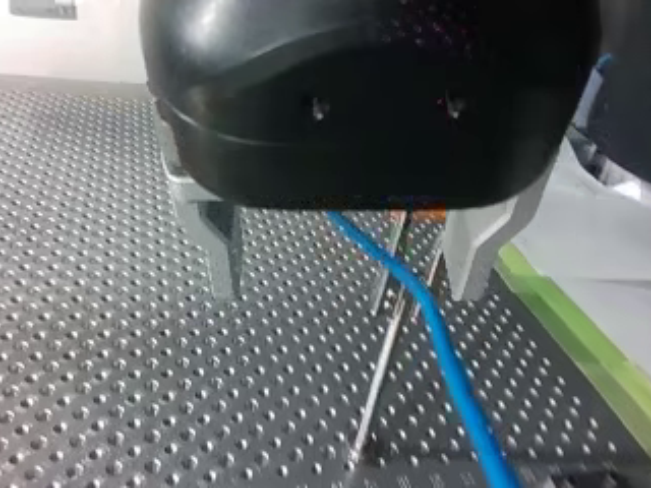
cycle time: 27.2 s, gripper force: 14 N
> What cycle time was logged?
27.2 s
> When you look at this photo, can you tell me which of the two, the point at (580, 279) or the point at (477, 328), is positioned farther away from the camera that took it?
point at (580, 279)
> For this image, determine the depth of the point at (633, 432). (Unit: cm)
42.4
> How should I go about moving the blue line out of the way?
Grip it gently and move it slowly, keeping it clear of the metal rods so it doesn't snag.
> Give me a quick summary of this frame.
A black gripper with two grey fingers hangs over a perforated dark metal surface, with a blue cable-like line and some thin metal rods below it and a green strip at the right.
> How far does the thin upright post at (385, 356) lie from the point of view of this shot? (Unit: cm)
32.5
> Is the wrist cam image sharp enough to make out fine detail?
Not really, it's fairly soft and low-res, though the main shapes are still clear.
